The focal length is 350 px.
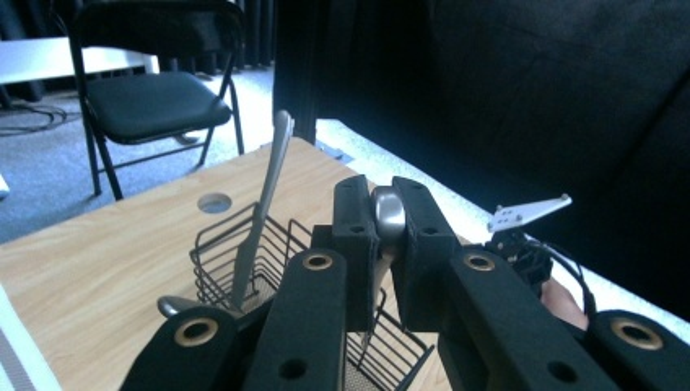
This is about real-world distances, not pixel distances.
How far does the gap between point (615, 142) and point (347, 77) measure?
1016mm

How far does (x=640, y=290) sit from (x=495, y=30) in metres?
0.961

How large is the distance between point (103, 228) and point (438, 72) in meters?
1.181

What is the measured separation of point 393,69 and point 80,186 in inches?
51.35

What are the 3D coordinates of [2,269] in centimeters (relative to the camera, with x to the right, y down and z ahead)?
(-38.5, 8.3, 39.4)

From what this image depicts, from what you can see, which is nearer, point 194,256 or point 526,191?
point 194,256

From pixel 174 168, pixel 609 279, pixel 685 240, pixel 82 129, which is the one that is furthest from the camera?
pixel 82 129

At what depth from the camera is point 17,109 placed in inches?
65.95

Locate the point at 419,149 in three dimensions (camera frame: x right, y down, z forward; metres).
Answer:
(0.311, -0.197, 1.491)

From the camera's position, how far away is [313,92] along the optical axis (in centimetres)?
155.6

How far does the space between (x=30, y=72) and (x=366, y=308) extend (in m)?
1.919

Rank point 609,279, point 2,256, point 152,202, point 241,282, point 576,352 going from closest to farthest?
point 576,352 → point 241,282 → point 2,256 → point 152,202 → point 609,279

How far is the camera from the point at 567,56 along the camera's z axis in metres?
1.026

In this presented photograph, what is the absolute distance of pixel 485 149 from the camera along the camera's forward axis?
1.296 m

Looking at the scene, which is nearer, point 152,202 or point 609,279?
point 152,202

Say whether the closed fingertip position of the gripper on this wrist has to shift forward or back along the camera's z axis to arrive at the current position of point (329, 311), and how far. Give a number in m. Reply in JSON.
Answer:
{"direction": "back", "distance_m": 0.056}

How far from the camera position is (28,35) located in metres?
1.592

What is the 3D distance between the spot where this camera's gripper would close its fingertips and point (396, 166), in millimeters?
1506

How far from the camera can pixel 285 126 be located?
1.092 feet

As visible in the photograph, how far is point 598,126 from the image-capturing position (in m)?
1.036

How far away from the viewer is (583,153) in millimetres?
1089

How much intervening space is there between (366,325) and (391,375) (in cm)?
32.3

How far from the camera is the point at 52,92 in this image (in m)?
1.840

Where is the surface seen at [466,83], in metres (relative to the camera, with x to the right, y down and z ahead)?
(0.429, -0.397, 1.249)

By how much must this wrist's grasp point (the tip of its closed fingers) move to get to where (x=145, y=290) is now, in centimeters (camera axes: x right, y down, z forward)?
(-23.8, 10.1, 28.9)

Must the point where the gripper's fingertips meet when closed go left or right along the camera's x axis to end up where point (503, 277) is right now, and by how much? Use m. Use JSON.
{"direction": "right", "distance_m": 0.021}

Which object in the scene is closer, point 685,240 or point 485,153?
point 685,240
